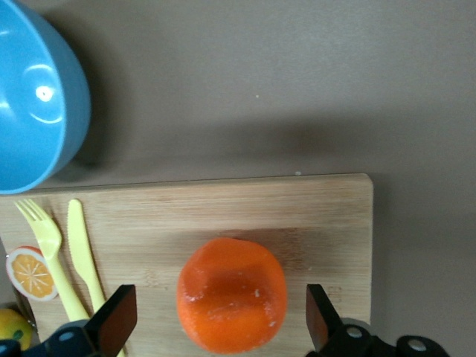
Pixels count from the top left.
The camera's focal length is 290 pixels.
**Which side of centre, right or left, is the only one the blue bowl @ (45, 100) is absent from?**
Right.

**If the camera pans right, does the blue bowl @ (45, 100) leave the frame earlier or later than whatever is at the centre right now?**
Earlier.

